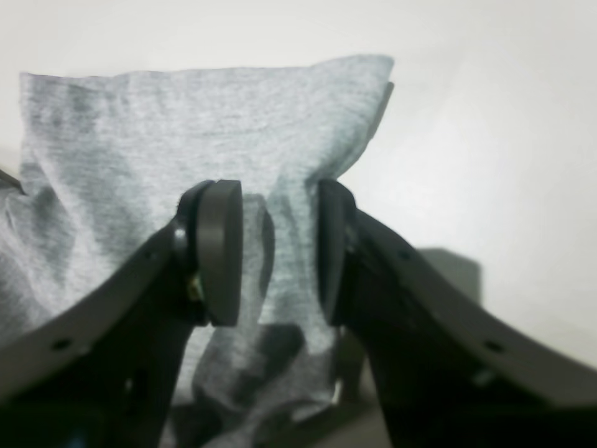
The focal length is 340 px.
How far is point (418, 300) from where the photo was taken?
64 mm

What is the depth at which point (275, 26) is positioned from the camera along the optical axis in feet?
0.48

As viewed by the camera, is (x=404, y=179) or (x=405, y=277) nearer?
(x=405, y=277)

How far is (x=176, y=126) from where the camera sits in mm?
146

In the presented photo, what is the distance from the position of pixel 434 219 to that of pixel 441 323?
0.08m

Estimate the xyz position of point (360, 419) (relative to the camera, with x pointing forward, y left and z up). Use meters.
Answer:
(0.122, -0.022, -0.070)

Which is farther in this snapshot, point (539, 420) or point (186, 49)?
point (186, 49)

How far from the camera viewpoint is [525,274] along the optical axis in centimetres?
12.2

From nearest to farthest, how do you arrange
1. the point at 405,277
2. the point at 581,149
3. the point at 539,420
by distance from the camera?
the point at 539,420 → the point at 405,277 → the point at 581,149

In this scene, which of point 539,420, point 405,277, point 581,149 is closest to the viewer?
point 539,420

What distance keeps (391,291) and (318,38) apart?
0.12 meters

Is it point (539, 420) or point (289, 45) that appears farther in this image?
point (289, 45)

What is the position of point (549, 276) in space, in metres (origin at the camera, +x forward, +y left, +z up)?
(0.120, -0.088, -0.019)

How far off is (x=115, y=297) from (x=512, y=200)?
12.9 centimetres

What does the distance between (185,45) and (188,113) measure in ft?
0.13

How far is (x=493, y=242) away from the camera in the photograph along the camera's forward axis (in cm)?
12.5

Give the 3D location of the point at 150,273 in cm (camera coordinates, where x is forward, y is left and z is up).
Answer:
(7.6, 3.3, -1.1)

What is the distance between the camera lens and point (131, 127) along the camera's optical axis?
148mm

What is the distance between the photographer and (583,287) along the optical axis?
0.383 ft

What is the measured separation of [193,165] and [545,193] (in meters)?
0.13

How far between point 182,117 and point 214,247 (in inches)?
3.30

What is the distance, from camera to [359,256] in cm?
8.4

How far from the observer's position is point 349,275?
0.294 ft
